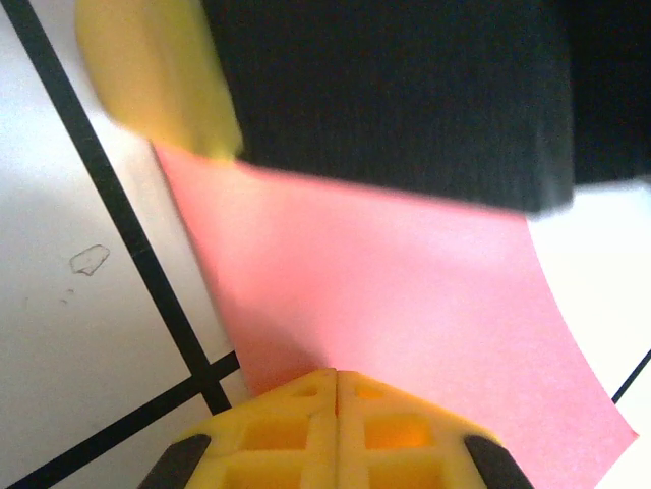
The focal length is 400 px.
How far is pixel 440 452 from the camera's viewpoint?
0.06 m

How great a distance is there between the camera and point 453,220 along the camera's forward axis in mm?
107

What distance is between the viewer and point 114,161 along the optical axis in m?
0.07

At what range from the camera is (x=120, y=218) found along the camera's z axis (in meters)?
0.07

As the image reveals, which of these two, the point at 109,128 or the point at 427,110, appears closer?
the point at 427,110

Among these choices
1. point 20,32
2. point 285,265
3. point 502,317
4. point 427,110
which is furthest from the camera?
point 502,317

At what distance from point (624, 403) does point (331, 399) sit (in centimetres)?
14.4

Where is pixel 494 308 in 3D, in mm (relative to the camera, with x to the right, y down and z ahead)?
(50, 18, 118)

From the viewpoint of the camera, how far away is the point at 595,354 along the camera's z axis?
0.14 meters

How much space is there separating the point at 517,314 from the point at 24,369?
12.2 centimetres

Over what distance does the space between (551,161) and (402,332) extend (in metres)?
0.07

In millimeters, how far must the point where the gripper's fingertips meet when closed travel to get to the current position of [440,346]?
34

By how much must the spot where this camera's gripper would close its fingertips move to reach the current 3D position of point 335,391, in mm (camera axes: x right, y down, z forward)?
(1, -6, -14)

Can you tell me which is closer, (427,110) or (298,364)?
(427,110)

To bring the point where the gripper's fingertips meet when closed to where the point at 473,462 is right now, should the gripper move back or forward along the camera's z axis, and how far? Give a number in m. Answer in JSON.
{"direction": "back", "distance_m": 0.036}

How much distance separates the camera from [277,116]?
0.124 feet

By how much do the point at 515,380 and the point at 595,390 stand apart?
0.04m

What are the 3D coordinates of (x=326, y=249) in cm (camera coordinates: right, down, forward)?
(0.1, 0.0, 8.7)

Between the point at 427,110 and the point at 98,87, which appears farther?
the point at 98,87

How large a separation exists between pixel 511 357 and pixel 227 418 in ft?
0.30

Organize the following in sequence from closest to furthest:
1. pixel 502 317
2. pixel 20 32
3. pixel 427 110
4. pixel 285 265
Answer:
1. pixel 427 110
2. pixel 20 32
3. pixel 285 265
4. pixel 502 317

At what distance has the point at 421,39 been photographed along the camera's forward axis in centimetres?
3.3

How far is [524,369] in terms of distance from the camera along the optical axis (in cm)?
12.6

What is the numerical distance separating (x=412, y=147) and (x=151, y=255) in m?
0.05

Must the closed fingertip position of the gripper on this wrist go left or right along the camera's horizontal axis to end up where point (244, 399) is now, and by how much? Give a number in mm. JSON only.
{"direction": "left", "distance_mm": 17}

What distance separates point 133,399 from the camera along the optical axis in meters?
0.07

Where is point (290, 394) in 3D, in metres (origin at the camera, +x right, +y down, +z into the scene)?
(-0.006, 0.029, 0.078)
